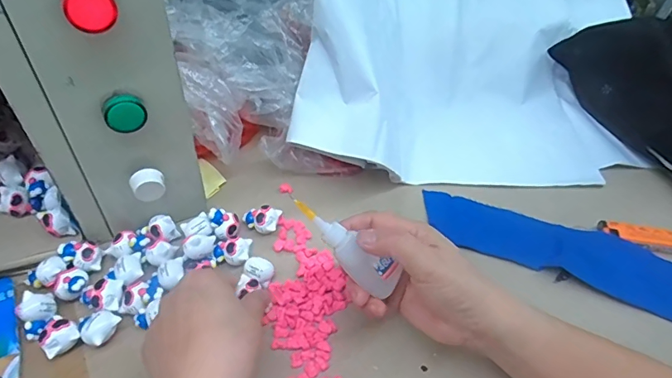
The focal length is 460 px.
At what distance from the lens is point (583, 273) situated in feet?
1.371

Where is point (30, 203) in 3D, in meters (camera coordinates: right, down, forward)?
(-0.267, 0.013, 0.402)

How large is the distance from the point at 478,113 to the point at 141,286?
411 millimetres

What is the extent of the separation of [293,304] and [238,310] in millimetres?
89

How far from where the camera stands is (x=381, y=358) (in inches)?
14.20

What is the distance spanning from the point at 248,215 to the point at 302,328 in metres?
0.122

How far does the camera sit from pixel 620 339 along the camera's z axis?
41.8 centimetres

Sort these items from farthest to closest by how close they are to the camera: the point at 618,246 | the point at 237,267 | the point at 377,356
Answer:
1. the point at 618,246
2. the point at 237,267
3. the point at 377,356

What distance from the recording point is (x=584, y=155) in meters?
0.544

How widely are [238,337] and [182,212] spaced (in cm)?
18.9

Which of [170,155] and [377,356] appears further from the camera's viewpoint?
[170,155]

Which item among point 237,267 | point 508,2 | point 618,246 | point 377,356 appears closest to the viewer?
point 377,356

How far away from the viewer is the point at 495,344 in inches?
12.60

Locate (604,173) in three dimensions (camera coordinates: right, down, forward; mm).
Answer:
(303, -18, 524)

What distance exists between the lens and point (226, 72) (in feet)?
1.479

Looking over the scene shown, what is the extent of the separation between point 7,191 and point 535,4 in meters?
0.638

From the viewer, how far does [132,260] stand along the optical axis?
0.385m

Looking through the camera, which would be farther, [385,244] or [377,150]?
[377,150]

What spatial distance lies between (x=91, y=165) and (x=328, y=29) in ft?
0.813

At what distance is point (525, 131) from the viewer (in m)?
0.554

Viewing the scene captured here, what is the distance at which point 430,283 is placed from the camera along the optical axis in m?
0.307

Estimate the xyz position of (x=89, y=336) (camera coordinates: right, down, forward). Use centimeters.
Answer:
(-18.0, 10.8, 33.7)

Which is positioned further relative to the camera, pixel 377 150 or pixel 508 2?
pixel 508 2
